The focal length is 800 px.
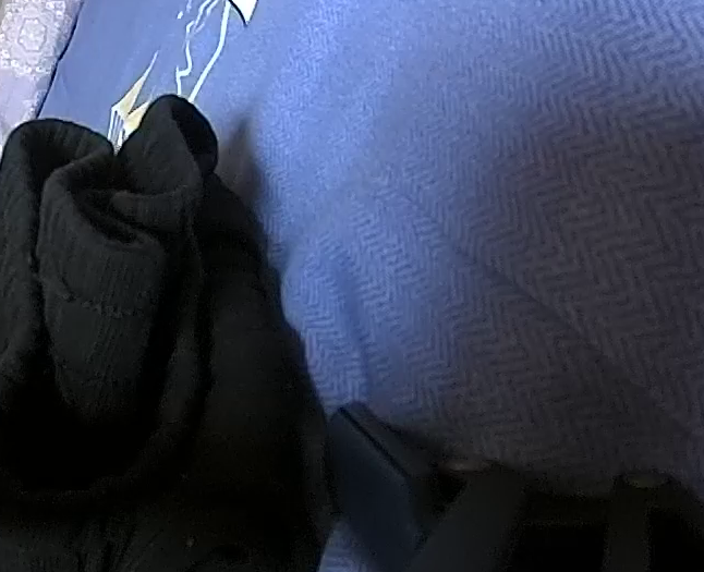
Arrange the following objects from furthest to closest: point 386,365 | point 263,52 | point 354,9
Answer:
point 263,52 > point 354,9 > point 386,365

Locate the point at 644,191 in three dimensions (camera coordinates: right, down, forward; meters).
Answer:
(0.047, -0.014, 0.123)

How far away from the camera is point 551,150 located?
0.145 m

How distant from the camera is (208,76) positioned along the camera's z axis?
14.82 inches

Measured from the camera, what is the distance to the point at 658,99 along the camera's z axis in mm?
124

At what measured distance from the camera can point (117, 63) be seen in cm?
61.4

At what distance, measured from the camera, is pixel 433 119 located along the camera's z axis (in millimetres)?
184

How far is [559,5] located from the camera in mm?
151

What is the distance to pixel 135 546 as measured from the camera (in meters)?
0.135

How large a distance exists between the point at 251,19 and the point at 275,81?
0.068m

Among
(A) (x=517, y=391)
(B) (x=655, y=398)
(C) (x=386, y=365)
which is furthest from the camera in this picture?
(C) (x=386, y=365)

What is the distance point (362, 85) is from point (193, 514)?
0.444ft

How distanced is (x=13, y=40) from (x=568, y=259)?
940 mm

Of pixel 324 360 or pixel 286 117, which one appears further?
pixel 286 117

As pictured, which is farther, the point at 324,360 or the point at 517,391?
the point at 324,360

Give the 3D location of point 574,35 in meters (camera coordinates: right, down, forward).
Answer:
(0.044, -0.046, 0.145)

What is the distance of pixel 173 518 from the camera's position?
0.138m

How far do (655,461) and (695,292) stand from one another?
0.95 inches

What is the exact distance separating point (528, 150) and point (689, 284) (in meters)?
0.049

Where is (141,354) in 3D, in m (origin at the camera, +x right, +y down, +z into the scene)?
(-0.039, 0.013, 0.149)

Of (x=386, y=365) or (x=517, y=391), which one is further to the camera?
(x=386, y=365)

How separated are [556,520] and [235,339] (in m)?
0.087

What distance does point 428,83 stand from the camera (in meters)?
0.190
